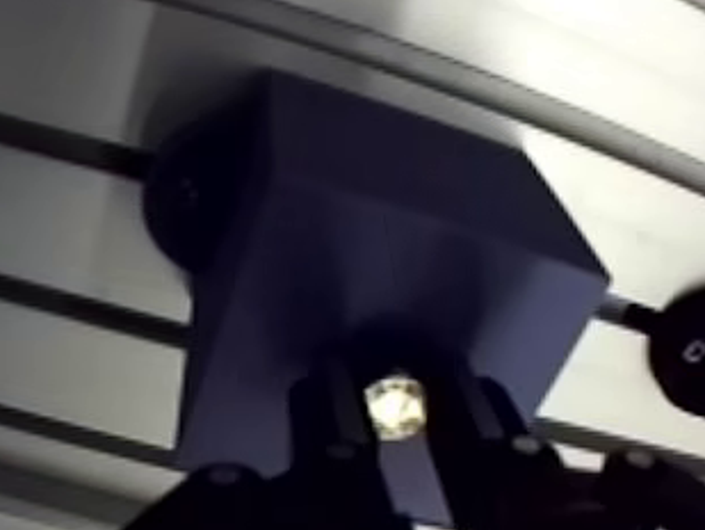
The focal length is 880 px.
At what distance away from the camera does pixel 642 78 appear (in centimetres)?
23.1

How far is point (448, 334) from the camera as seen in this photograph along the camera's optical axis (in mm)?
181

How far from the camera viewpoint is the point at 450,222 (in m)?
0.172

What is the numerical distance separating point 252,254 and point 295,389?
0.090 feet

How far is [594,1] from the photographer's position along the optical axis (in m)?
0.219

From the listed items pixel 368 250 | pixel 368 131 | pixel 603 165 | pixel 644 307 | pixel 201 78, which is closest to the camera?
pixel 368 250

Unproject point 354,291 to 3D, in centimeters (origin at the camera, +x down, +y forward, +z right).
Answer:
(0.5, 17.4, 0.0)

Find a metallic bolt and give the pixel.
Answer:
(395,405)

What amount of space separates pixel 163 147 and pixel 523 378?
4.23 inches

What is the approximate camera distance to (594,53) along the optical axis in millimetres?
226

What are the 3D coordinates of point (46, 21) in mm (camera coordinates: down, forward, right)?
(-63, 207, -76)

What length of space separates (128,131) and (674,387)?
0.186 meters

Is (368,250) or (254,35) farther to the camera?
(254,35)

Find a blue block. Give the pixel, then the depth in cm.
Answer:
(386,263), 17.2 cm

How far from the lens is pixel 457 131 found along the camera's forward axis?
0.744 ft

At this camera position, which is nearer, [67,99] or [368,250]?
[368,250]

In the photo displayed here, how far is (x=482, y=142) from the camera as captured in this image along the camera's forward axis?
0.226 m

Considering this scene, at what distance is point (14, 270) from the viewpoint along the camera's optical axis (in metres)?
0.242
